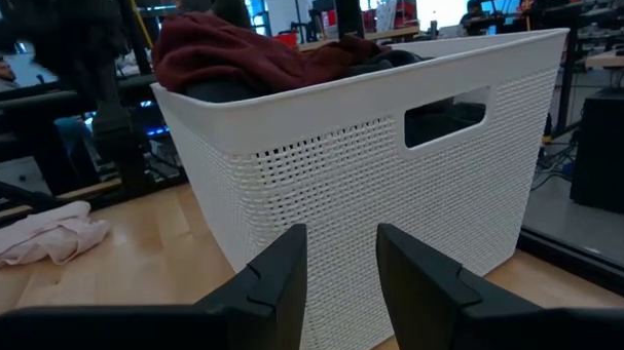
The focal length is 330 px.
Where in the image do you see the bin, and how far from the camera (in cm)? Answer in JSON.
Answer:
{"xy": [390, 200], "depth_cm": 22.3}

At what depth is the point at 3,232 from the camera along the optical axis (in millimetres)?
535

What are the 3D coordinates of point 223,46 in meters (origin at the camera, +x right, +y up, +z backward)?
(-0.070, 0.101, -0.263)

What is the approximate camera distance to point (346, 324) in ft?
0.804

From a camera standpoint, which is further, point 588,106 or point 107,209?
point 588,106

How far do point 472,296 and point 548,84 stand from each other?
0.275 meters

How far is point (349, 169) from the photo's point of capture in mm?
198

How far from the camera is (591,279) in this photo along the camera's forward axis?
1.018ft

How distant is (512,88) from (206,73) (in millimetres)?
227

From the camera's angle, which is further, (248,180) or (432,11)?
(432,11)

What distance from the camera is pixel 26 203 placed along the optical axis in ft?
1.926

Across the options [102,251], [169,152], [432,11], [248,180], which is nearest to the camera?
[248,180]

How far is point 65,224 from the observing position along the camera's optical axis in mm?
523

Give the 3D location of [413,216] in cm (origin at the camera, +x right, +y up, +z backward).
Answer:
(7.3, -3.0, -24.0)

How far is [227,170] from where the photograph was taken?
0.188 meters

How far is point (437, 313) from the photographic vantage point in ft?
0.214

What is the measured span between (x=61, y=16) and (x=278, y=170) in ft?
1.479

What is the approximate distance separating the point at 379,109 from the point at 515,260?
0.270m
